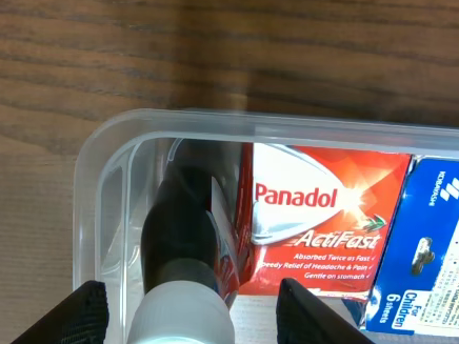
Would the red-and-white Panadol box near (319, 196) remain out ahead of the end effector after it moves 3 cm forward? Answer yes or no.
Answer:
Yes.
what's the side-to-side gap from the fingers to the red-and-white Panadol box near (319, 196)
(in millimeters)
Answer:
right 61
